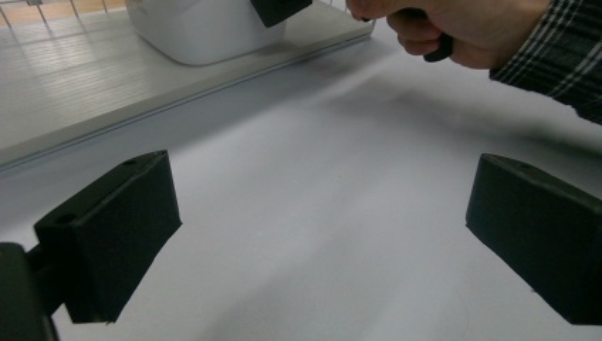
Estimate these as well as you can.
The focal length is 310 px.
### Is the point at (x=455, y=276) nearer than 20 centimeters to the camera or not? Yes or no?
yes

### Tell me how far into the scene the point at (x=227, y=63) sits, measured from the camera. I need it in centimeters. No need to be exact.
25

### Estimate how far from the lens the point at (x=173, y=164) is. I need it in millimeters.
195

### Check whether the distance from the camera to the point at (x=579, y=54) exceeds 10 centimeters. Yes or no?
yes

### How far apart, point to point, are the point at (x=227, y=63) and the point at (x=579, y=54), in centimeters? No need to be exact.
25

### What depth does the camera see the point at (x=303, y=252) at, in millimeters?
164

